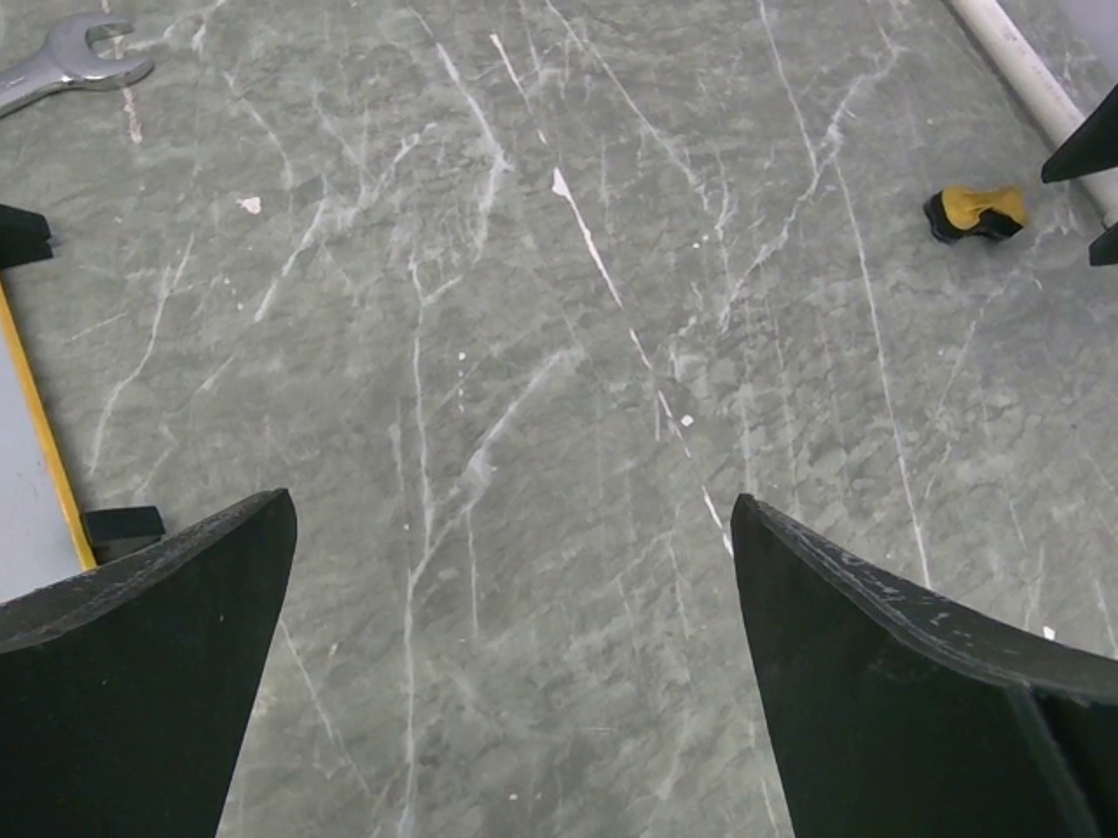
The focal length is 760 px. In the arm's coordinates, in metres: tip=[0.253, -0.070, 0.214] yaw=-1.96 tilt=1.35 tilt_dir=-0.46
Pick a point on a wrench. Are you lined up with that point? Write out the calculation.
Wrench: pixel (63, 68)
Going straight down, the gripper lands at: (401, 660)
Gap right in the picture ≈ -0.201 m
Gap up in the picture ≈ 0.281 m
Picture right, in the arm's axes = (cos(yaw), sin(yaw)) = (cos(-1.96), sin(-1.96)) = (-0.379, -0.925)
Picture up, in the arm's axes = (-sin(yaw), cos(yaw)) = (0.925, -0.379)
Move = gap right * picture right + gap up * picture up = -0.201 * (-0.379, -0.925) + 0.281 * (0.925, -0.379) = (0.336, 0.079) m
New position = tip + move = (0.253, -0.070) + (0.336, 0.079) = (0.589, 0.009) m
Distance to move = sqrt(0.336^2 + 0.079^2) = 0.345 m
Lined up (within 0.02 m)? 0.345 >= 0.02, so no
